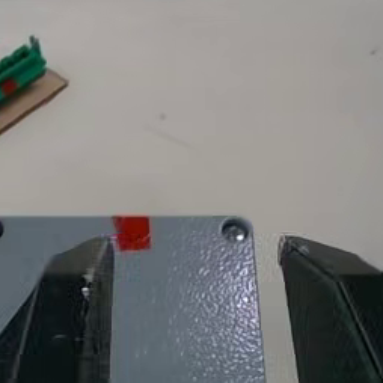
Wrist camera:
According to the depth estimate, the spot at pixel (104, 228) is 6 inches from the camera.
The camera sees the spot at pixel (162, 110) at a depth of 9 inches.
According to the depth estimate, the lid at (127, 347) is 5 inches from the camera.
